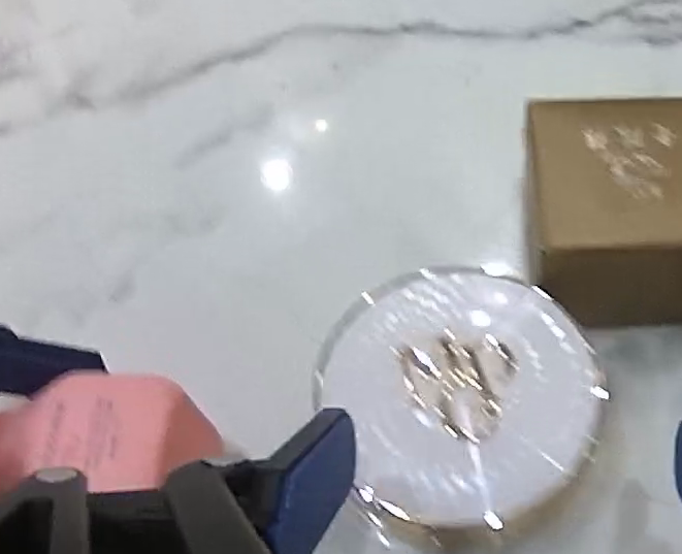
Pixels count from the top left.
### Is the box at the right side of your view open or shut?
Shut

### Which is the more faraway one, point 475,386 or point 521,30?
Point 521,30 is further.

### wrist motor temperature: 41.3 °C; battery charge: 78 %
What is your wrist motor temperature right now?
My wrist motor temperature is 41.3 °C.

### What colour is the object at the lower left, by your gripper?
It is pink.

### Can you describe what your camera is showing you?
My gripper is near a pink object on a shiny white marbled surface, with a round, clear-wrapped item bearing a shiny gold design and a box nearby.

